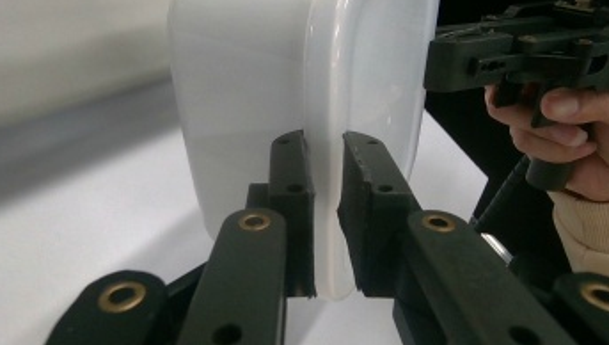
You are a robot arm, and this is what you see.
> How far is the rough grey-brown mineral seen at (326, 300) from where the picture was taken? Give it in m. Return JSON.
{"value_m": null}
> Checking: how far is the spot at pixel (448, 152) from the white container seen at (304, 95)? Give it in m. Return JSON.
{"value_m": 0.451}
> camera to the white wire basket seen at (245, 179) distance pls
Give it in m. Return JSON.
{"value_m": null}
